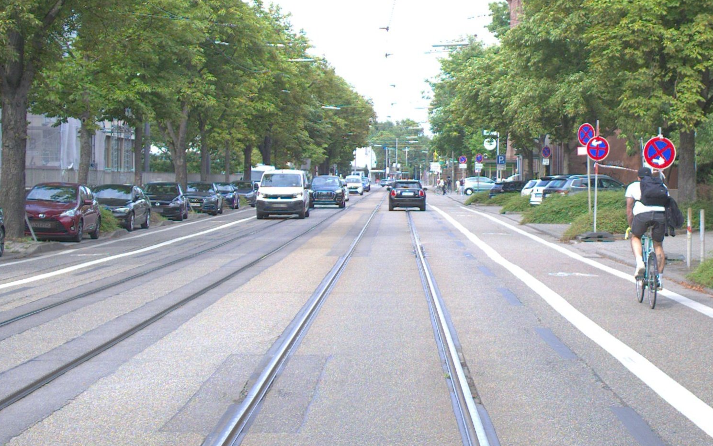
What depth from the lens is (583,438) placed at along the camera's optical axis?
9672 mm

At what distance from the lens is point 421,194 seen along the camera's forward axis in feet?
244

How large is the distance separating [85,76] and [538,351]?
33.8 meters

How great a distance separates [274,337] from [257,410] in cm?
490

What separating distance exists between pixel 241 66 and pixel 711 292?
158 ft

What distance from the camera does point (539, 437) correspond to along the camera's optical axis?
31.5ft

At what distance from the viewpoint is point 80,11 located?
3798 centimetres

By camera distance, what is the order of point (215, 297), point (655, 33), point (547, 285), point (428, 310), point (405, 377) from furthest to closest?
point (655, 33) > point (547, 285) > point (215, 297) > point (428, 310) > point (405, 377)

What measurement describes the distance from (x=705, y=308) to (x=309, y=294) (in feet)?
16.3

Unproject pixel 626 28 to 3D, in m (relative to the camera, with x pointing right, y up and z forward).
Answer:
(6.93, 4.95, 41.96)

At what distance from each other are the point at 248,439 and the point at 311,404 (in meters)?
1.27

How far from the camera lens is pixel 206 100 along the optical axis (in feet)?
212

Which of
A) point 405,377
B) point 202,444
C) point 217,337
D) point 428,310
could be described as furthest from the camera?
point 428,310

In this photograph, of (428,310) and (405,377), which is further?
(428,310)

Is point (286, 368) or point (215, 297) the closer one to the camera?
point (286, 368)

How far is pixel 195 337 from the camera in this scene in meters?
15.4

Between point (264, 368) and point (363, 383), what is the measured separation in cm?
122

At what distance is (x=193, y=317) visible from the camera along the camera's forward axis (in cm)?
1775

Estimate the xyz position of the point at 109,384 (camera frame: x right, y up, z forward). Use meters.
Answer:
(-1.79, -1.16, 11.92)

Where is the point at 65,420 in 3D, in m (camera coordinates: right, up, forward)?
(-1.78, -1.20, 10.11)

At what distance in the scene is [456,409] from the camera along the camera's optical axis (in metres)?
10.7

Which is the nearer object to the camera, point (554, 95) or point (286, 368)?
point (286, 368)

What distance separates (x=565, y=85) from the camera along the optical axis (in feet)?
229
